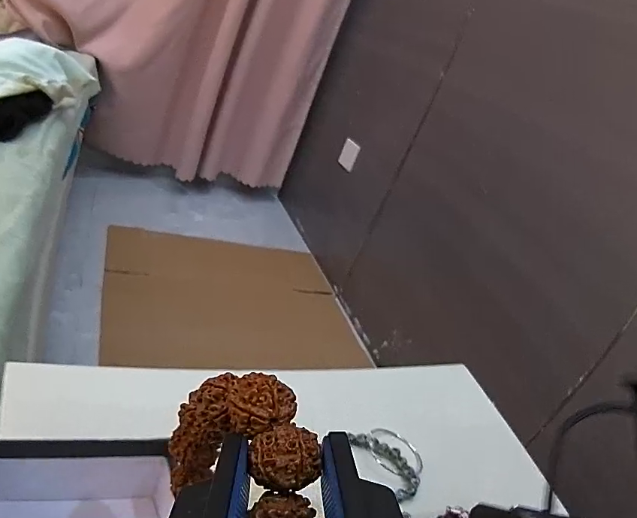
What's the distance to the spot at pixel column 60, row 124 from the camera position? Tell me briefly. It's 70.4 cm away.
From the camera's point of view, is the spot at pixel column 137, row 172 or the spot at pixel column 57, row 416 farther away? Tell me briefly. I think the spot at pixel column 137, row 172.
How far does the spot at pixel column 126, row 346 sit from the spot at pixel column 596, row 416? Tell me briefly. Just about 91.1 cm.
